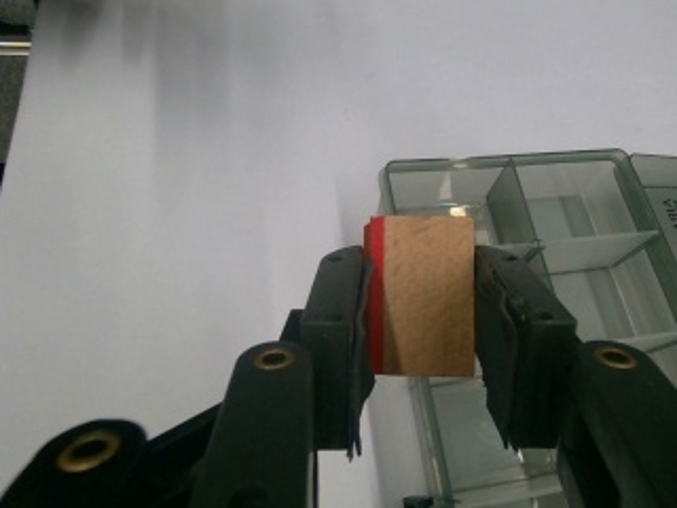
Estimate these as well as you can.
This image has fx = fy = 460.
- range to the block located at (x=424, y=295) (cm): 8
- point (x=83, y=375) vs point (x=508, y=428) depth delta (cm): 14
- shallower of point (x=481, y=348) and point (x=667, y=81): point (x=481, y=348)
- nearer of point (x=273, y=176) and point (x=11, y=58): point (x=273, y=176)
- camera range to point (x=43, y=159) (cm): 26
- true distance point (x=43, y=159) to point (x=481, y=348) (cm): 26
